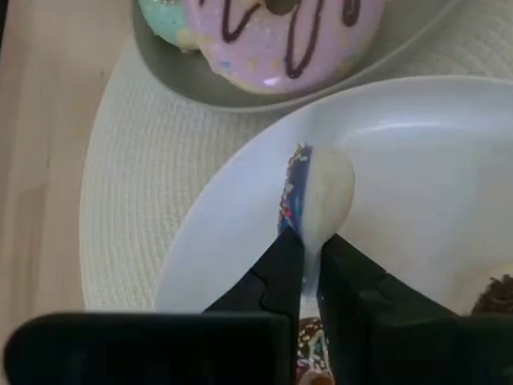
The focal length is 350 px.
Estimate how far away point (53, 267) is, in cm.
21.8
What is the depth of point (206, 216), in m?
0.15
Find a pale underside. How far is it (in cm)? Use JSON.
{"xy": [321, 219], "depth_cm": 9.5}
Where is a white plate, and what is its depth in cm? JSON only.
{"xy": [437, 171], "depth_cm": 12.8}
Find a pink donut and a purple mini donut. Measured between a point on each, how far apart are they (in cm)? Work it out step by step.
Pink donut: pixel (277, 33), depth ≈ 13.5 cm
Purple mini donut: pixel (307, 193), depth ≈ 9.7 cm
Difference in the image plane ≈ 6.2 cm
Depth difference = 13.5 − 9.7 = 3.8 cm
Distance = √(difference in the image plane² + depth difference²) = √(6.2² + 3.8²) = 7.3 cm
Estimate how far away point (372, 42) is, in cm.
13.7
